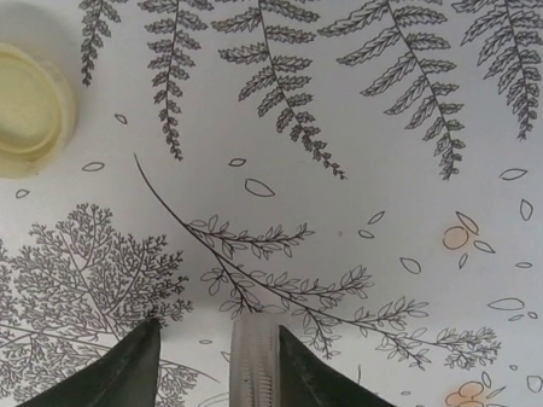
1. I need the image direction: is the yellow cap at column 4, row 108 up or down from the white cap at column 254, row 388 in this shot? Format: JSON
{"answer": "up"}
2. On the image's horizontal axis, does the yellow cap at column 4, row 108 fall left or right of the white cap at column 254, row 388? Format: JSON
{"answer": "left"}
